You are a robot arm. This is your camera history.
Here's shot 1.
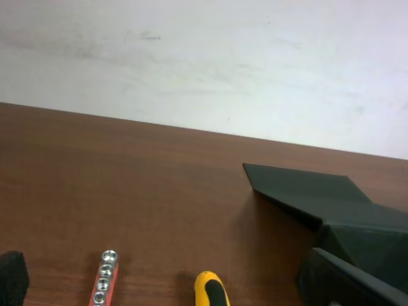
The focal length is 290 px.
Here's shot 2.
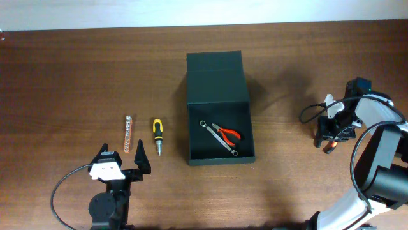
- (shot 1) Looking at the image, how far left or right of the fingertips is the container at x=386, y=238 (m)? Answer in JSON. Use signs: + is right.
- {"right_m": 0.216}
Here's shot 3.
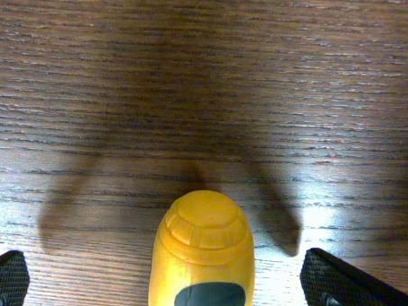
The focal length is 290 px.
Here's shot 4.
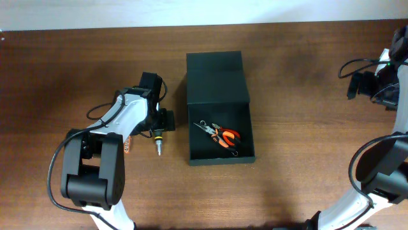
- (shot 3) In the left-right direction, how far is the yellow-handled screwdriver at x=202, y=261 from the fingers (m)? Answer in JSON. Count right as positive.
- {"right_m": 0.009}
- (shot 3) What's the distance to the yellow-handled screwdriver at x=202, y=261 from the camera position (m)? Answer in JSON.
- {"estimate_m": 0.069}
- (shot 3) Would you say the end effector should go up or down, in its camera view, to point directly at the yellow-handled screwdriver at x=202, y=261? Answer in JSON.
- {"estimate": "up"}
